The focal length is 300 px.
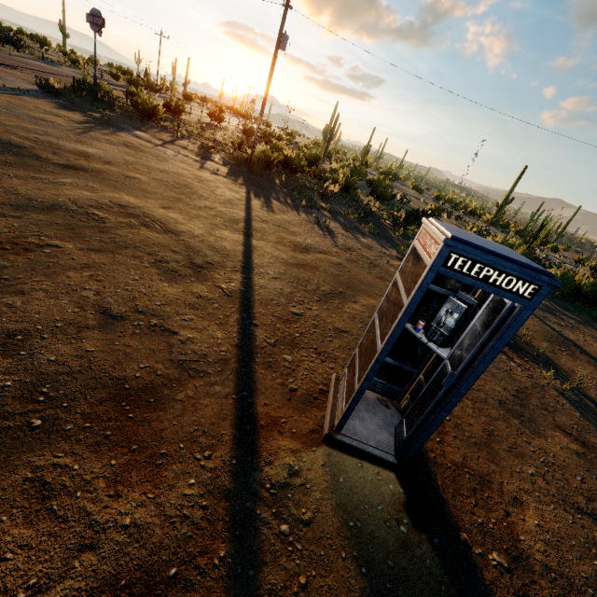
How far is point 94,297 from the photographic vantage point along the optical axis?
443 cm

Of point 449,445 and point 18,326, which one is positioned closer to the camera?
point 18,326

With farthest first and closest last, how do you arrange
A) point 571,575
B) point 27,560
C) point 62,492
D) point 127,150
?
point 127,150 → point 571,575 → point 62,492 → point 27,560

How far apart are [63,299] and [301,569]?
14.2ft

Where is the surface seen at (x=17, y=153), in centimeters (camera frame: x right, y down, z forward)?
(-749, -386, 795)

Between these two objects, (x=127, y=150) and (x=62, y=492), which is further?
(x=127, y=150)

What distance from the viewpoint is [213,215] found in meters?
9.21

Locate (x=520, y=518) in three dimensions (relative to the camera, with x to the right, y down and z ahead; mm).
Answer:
(2710, 2676, 3637)

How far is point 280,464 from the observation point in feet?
10.5

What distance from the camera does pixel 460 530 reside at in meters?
3.25

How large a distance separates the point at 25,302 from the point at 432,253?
498cm

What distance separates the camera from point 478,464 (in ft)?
13.7

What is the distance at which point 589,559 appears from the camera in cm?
346

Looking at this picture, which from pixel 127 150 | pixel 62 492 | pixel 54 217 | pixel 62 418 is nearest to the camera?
pixel 62 492

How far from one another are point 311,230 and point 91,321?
28.4 feet

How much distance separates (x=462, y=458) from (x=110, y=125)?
1928 centimetres

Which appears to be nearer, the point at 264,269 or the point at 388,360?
the point at 388,360

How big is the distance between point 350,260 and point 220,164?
1072 centimetres

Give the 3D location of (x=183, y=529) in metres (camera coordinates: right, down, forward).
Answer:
(-0.95, 1.91, 2.47)

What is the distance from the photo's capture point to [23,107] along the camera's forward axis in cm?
1190

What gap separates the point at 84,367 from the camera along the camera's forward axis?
344 cm

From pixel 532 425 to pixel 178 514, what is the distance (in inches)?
239

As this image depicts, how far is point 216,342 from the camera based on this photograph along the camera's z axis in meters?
4.51
